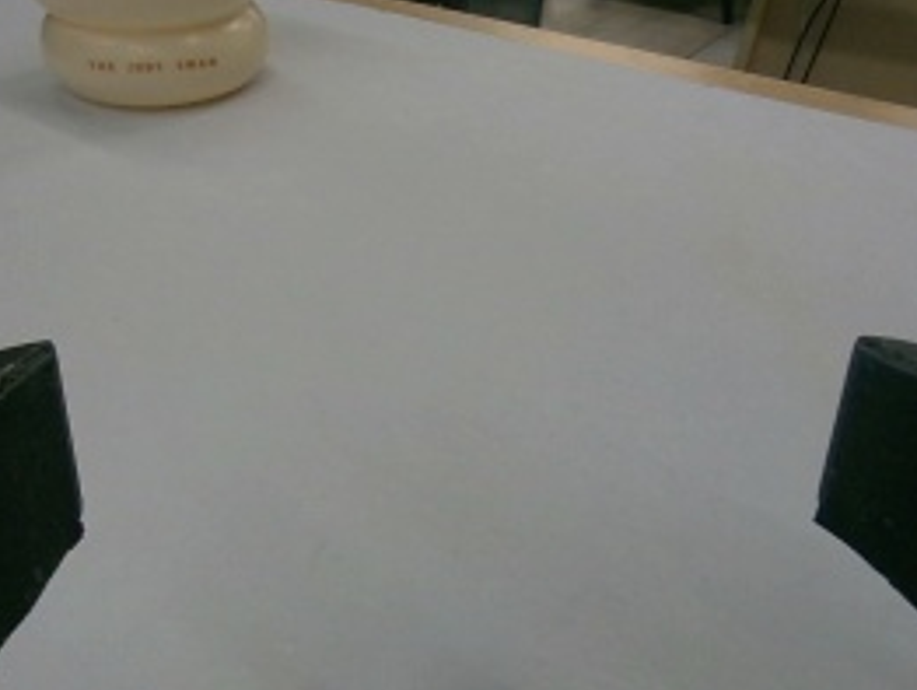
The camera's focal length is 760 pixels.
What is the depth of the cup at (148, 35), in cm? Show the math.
Physical span ≈ 9.6 cm
Edge pixels: (43, 35), (267, 35)
Span in the image = 267 − 43 = 224 px
Distance = focal length × physical span ÷ span in the image = 760 × 9.6 ÷ 224 = 32.6 cm
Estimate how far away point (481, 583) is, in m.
0.152
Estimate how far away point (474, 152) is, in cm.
31.0
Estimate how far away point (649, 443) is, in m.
0.184
